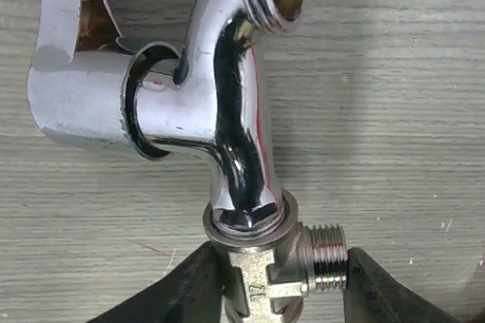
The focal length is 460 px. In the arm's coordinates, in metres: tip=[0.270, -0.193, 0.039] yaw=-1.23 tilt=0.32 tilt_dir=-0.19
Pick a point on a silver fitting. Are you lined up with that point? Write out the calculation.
Silver fitting: at (288, 264)
Going straight down, the gripper lands at: (279, 255)
Offset right in the picture ≈ -0.001 m
Offset up in the picture ≈ 0.015 m
Picture right, in the arm's axes = (cos(yaw), sin(yaw)) = (cos(-1.23), sin(-1.23)) = (0.334, -0.942)
Picture up, in the arm's axes = (-sin(yaw), cos(yaw)) = (0.942, 0.334)
Move = offset right × picture right + offset up × picture up = -0.001 × (0.334, -0.942) + 0.015 × (0.942, 0.334) = (0.014, 0.006) m
Target = tip + move = (0.270, -0.193) + (0.014, 0.006) = (0.284, -0.187) m
Distance to move = √(0.014² + 0.006²) = 0.015 m
Lined up (within 0.02 m)? 0.015 < 0.02, so yes
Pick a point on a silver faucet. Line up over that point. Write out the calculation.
Silver faucet: at (142, 98)
Going straight down, the gripper lands at: (279, 255)
Offset right in the picture ≈ -0.033 m
Offset up in the picture ≈ 0.060 m
Picture right, in the arm's axes = (cos(yaw), sin(yaw)) = (cos(-1.23), sin(-1.23)) = (0.334, -0.942)
Picture up, in the arm's axes = (-sin(yaw), cos(yaw)) = (0.942, 0.334)
Move = offset right × picture right + offset up × picture up = -0.033 × (0.334, -0.942) + 0.060 × (0.942, 0.334) = (0.045, 0.051) m
Target = tip + move = (0.270, -0.193) + (0.045, 0.051) = (0.315, -0.142) m
Distance to move = √(0.045² + 0.051²) = 0.068 m
Lined up before moving (within 0.02 m)? 0.068 ≥ 0.02, so no
